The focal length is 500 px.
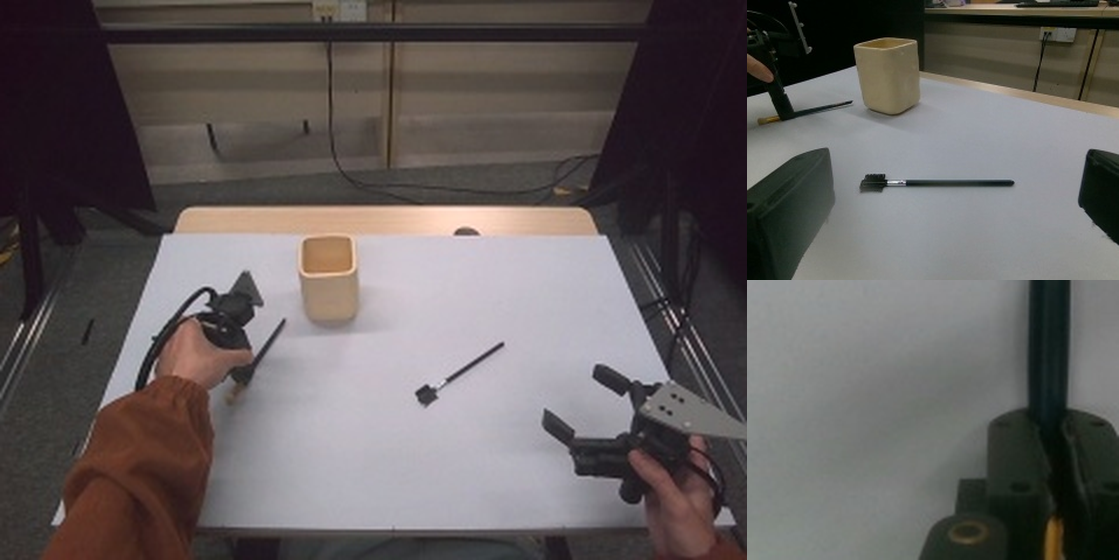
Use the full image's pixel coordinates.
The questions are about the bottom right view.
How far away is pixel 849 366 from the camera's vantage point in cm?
10.4

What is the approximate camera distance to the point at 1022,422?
3.56 inches

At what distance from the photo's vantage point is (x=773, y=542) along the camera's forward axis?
0.113 m

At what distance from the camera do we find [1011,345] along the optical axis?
102 mm

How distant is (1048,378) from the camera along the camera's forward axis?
0.301ft

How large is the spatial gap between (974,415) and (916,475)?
0.018 meters

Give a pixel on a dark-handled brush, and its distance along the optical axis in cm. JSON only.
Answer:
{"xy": [1048, 283], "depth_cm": 9.3}

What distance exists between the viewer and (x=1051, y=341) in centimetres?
9.5

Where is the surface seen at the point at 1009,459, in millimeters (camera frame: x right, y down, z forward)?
(12, 6, 78)

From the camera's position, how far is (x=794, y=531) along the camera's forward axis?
112 mm

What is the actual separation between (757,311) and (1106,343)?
0.070 m

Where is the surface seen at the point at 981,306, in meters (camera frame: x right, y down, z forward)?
(0.010, -0.023, 0.100)

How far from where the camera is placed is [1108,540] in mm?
71

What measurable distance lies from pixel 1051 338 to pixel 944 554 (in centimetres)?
5.0

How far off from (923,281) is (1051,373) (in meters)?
0.031
